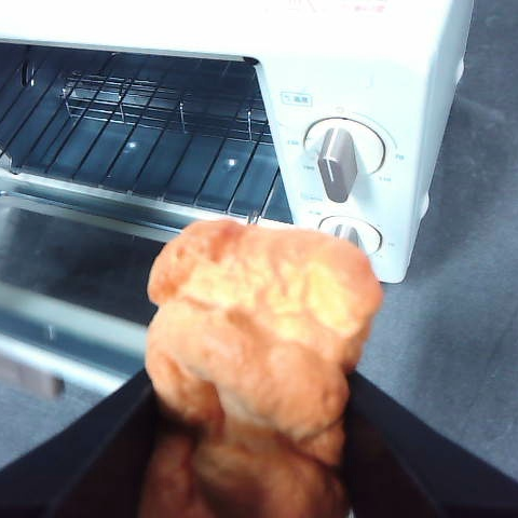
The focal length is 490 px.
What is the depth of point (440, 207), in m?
0.368
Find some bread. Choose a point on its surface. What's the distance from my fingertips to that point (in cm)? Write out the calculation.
Where the fingertips would meet: pixel (248, 374), depth ≈ 12.3 cm
Bread: pixel (264, 312), depth ≈ 9.6 cm
Ahead = object depth − fingertip depth = 9.6 − 12.3 = -2.7 cm
Right of the fingertips ≈ 0.3 cm
Down from the fingertips ≈ -1.9 cm
Straight-line distance = √(ahead² + right² + down²) = √((-2.7)² + 0.3² + (-1.9)²) = 3.3 cm
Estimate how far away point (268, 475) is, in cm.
9.1
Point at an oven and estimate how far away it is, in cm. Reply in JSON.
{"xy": [367, 65], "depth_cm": 17.7}
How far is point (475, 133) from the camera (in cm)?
39.5
